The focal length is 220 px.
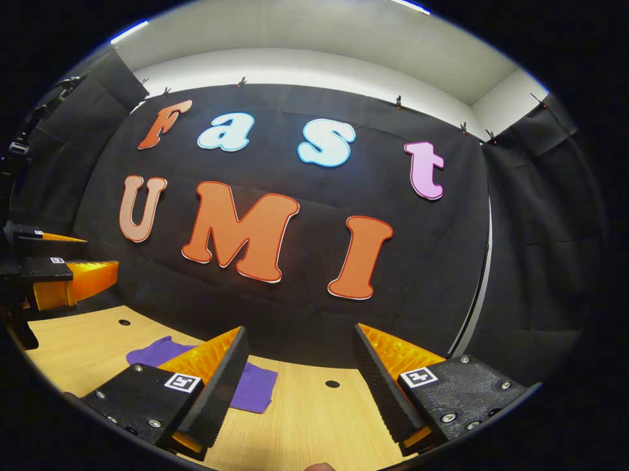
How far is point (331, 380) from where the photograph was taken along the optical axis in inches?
9.86

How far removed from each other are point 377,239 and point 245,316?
8.51 inches

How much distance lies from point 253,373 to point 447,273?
1.098 ft

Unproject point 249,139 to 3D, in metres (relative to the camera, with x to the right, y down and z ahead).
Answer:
(-0.095, -0.166, 0.278)

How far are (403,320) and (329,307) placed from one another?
0.126 meters

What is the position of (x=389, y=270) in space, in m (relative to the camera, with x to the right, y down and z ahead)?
(0.104, 0.054, 0.275)

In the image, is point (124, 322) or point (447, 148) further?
point (447, 148)

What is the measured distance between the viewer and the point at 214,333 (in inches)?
10.31

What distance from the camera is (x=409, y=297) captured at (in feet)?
0.924

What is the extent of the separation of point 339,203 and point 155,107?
474 mm

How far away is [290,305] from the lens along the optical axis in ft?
0.872

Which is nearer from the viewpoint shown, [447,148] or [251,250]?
[251,250]

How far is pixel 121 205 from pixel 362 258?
16.00 inches

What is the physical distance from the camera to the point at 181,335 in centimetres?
24.8

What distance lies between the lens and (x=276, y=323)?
26.8cm

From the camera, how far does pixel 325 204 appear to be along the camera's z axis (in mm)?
266

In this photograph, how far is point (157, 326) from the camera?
241 mm

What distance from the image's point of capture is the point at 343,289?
0.269 meters

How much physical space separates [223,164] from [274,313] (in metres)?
0.250

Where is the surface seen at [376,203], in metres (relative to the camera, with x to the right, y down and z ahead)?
(0.084, -0.049, 0.273)

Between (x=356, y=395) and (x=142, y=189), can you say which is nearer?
(x=356, y=395)
